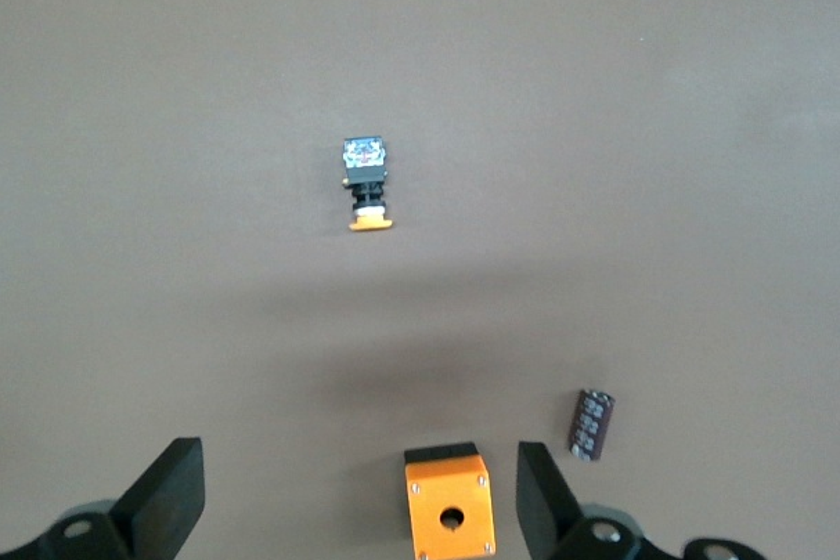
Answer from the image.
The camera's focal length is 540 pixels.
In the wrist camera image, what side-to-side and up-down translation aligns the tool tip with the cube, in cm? right 5.6 cm, then down 18.8 cm
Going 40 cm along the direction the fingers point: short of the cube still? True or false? false
